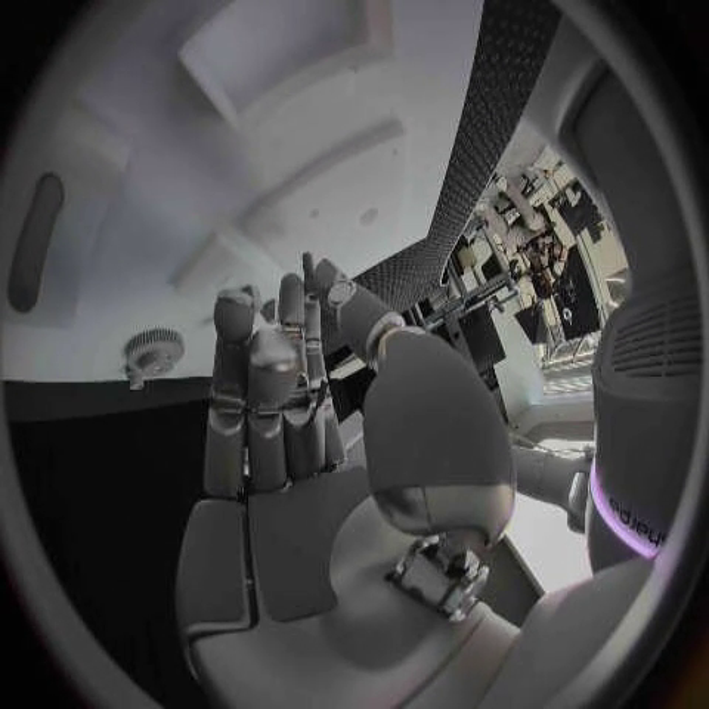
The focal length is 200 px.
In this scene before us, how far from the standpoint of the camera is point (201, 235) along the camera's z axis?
92mm

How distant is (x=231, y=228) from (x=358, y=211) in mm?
96

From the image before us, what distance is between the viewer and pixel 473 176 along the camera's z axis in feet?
0.518

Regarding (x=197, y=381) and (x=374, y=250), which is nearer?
(x=374, y=250)

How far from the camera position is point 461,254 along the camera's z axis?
1.112 metres

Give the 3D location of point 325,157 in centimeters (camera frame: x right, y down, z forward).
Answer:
(-1.4, -8.9, 9.1)

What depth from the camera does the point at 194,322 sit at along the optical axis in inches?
6.06

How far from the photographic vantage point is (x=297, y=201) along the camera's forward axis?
0.360 ft

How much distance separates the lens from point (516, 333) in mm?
2513

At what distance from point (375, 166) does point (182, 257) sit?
0.136 m

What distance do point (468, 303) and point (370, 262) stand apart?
1110 millimetres

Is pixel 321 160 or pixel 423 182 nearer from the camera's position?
pixel 321 160

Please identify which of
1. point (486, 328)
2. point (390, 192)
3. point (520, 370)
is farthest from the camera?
point (520, 370)

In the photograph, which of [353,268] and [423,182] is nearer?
[423,182]

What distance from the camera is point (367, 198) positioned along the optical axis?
0.134 meters

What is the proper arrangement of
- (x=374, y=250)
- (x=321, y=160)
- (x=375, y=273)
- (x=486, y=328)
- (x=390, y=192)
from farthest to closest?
1. (x=486, y=328)
2. (x=375, y=273)
3. (x=374, y=250)
4. (x=390, y=192)
5. (x=321, y=160)

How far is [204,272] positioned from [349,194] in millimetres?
114

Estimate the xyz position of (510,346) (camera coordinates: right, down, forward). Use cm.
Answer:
(265.3, -9.5, 263.1)

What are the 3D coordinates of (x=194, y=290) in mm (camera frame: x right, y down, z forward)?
(-121, -40, 123)

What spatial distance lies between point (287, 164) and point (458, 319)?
4.073 ft

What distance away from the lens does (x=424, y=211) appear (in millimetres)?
184

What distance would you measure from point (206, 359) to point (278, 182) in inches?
8.86

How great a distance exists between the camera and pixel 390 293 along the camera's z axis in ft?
1.307
